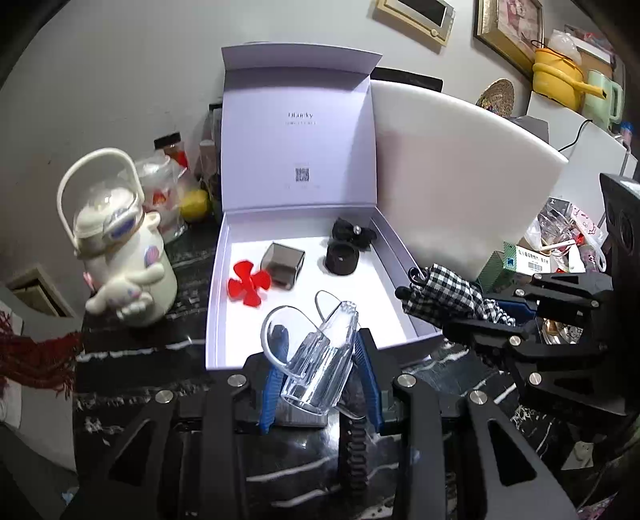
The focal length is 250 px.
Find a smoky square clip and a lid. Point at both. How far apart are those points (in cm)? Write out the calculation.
Smoky square clip: at (283, 263), depth ≈ 28.2 cm
Lid: at (298, 132), depth ≈ 30.4 cm
Gap in the image plane ≈ 18.5 cm
Depth gap = 30.4 − 28.2 = 2.2 cm
Straight-line distance = √(gap in the image plane² + depth gap²) = √(18.5² + 2.2²) = 18.6 cm
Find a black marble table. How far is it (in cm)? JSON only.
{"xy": [132, 360], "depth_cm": 20.7}
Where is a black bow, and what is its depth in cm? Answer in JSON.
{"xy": [354, 234], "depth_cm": 34.3}
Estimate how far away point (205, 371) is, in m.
0.22
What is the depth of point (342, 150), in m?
0.32
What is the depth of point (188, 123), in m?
0.39
